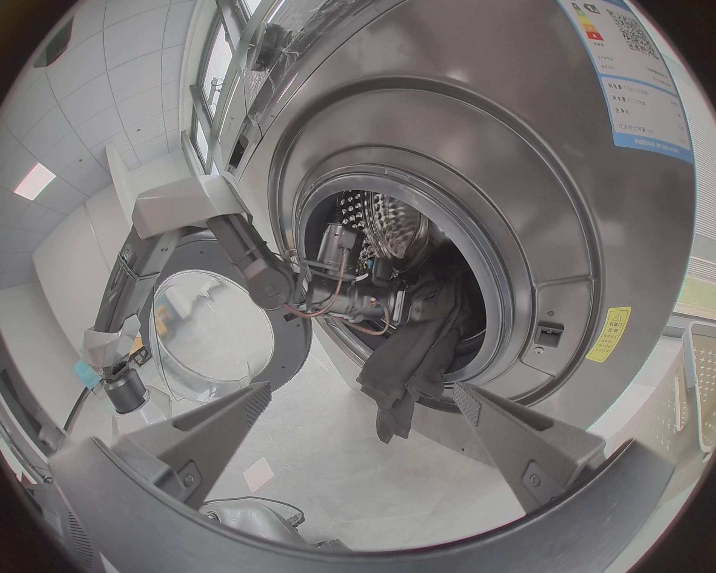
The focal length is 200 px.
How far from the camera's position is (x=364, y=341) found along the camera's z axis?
37.0 cm

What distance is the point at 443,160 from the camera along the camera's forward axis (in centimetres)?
11.1

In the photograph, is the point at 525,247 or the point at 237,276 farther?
the point at 237,276

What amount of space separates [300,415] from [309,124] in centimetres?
80.7

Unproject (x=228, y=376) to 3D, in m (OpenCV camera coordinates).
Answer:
(-0.333, 0.233, 0.420)

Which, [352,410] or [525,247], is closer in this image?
[525,247]

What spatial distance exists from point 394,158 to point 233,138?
28.9 centimetres

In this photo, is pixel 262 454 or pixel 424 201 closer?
pixel 424 201

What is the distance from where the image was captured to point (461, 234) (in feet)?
0.43

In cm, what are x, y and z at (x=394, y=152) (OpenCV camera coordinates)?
(2.8, -10.1, 12.9)

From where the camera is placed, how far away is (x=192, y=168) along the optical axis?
95.18 inches

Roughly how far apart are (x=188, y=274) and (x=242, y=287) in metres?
0.12

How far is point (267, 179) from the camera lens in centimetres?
25.5

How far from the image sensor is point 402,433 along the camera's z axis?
0.851 feet

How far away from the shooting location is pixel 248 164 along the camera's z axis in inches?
10.52

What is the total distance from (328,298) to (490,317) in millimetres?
181

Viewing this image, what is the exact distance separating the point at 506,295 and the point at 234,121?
41.6cm

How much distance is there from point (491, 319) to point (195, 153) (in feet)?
14.05

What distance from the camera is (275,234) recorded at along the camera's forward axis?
347 mm

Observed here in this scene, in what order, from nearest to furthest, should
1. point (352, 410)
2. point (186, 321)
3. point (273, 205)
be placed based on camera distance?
point (273, 205) → point (186, 321) → point (352, 410)

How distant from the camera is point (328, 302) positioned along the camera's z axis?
9.76 inches

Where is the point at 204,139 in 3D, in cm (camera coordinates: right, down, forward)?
(-224.6, -215.0, 197.4)

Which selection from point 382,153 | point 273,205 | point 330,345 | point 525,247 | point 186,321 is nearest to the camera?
point 525,247
